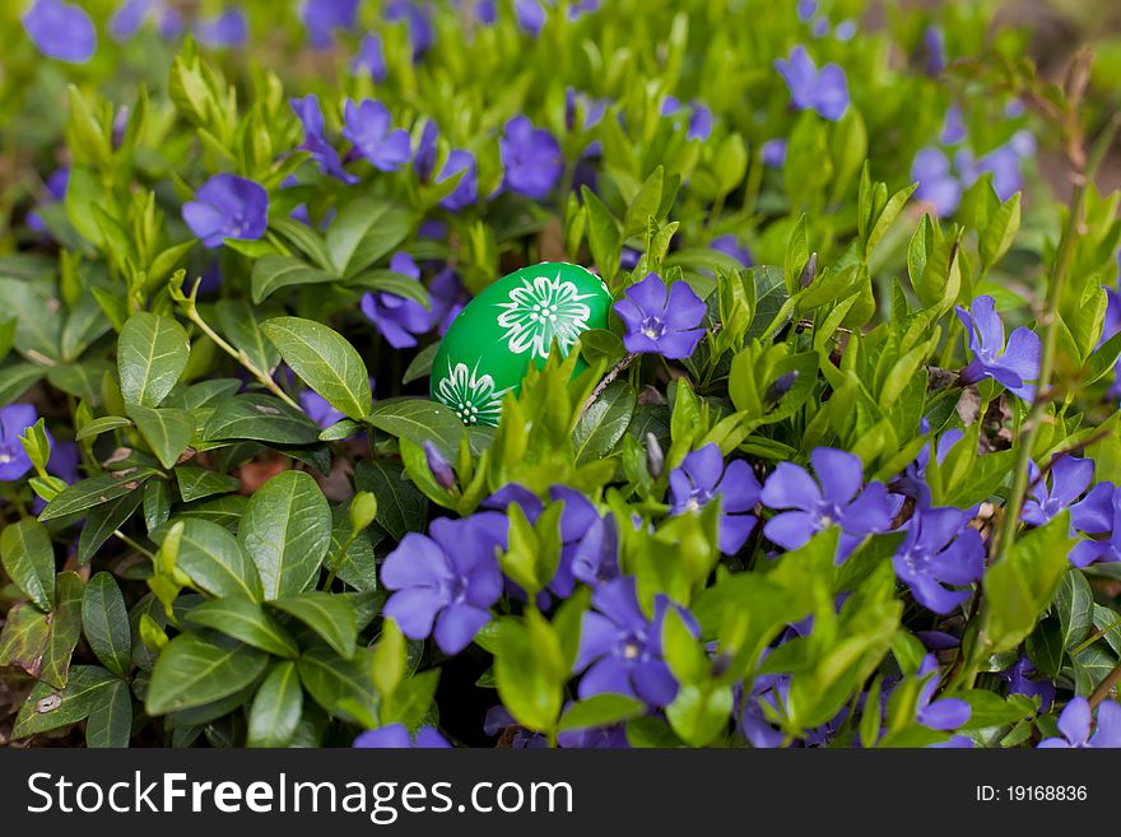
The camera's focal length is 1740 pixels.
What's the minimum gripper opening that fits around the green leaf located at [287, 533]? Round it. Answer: My estimate is 1 in.
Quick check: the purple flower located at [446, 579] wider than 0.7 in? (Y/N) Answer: Y.
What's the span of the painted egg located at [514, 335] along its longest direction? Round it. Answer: Roughly 2 in at its longest.
